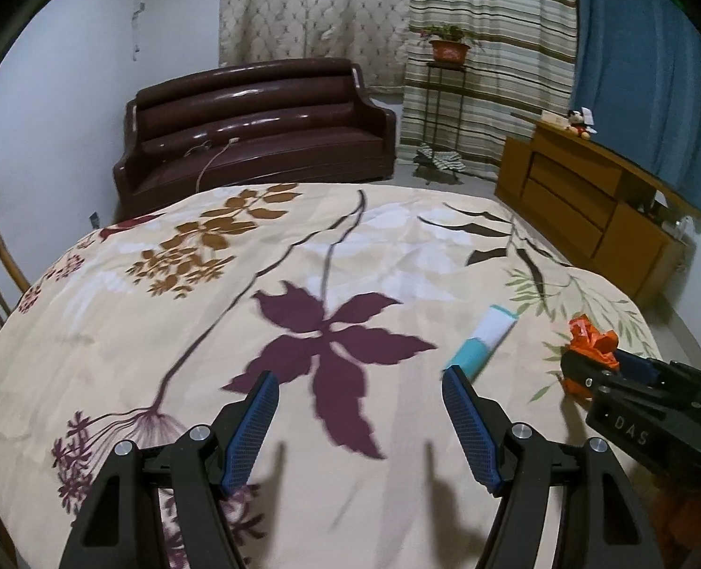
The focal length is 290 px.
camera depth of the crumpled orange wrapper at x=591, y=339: 0.14 m
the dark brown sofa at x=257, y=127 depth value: 1.78 m
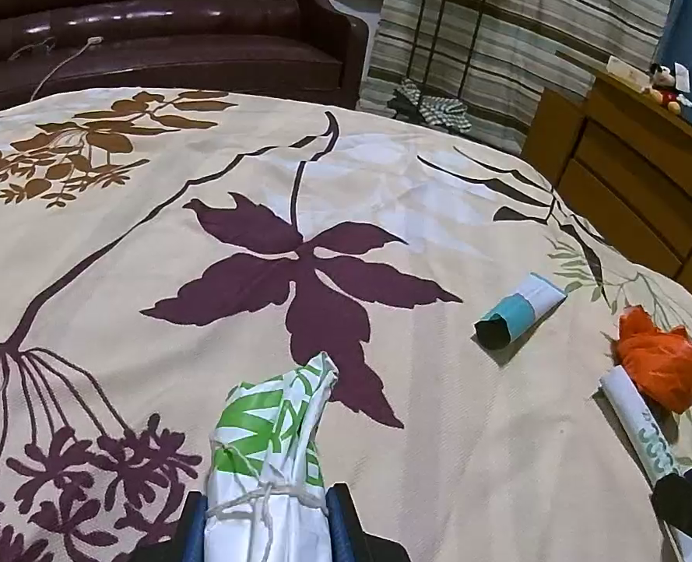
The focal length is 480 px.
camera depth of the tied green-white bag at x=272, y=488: 0.09 m
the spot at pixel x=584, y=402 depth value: 0.18 m
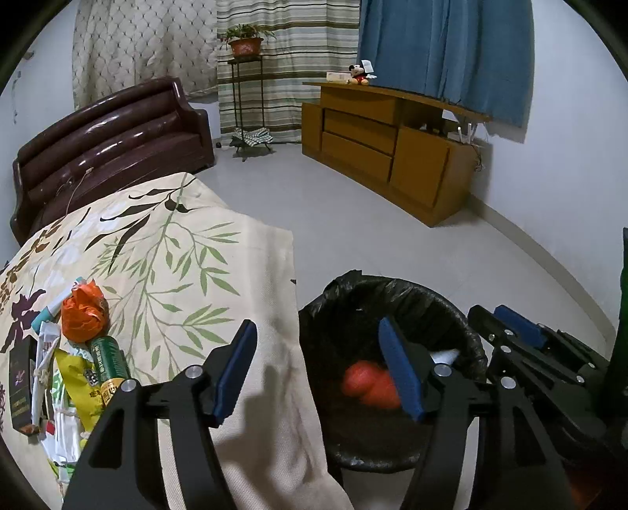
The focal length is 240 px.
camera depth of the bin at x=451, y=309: 0.28 m
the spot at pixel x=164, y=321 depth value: 0.14 m
